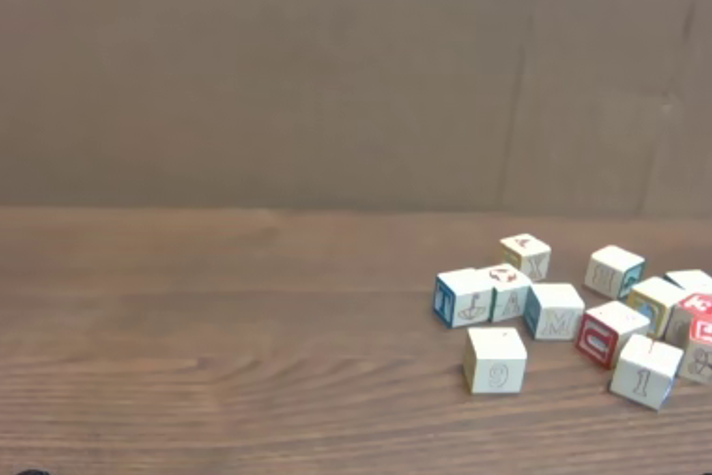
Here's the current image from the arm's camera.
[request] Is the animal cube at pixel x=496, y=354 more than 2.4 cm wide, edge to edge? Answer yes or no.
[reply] yes
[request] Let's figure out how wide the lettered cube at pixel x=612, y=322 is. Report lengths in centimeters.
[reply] 4.1 cm
